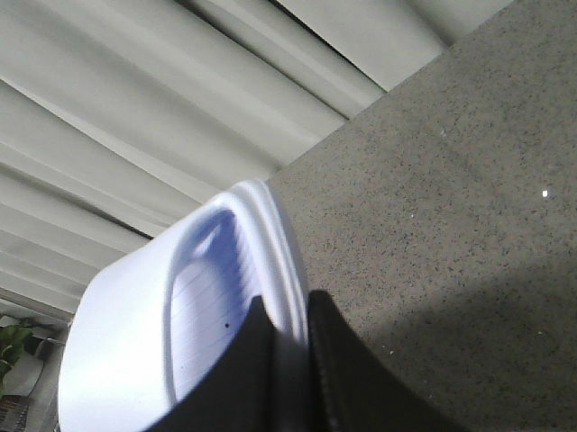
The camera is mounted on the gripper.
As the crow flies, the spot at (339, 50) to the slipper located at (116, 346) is 51 cm.
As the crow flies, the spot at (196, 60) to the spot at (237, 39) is 6 cm.
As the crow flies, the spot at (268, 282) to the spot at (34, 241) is 118 cm.
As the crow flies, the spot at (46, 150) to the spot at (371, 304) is 65 cm.
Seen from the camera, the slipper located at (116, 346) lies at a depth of 13 cm.
